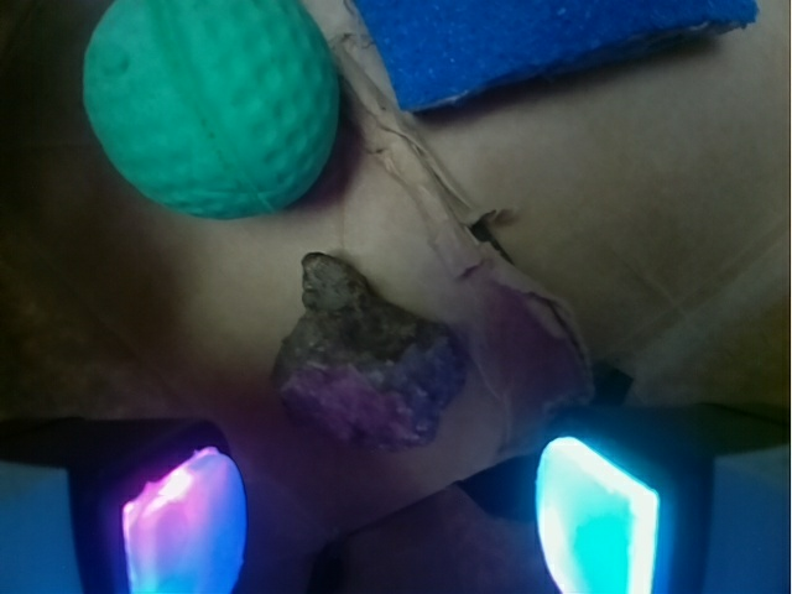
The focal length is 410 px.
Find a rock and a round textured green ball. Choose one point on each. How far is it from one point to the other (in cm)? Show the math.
Rock: at (369, 366), depth ~ 6.8 cm
Round textured green ball: at (212, 104), depth ~ 5.2 cm
Difference across the image ~ 4.2 cm
Depth difference = 6.8 - 5.2 = 1.6 cm
Distance = sqrt(difference across the image**2 + depth difference**2) = sqrt(4.2**2 + 1.6**2) = 4.5 cm
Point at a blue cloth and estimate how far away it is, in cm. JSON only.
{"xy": [545, 37], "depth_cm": 6.2}
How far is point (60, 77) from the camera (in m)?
0.087
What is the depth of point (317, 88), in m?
0.061
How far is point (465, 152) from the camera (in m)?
0.087
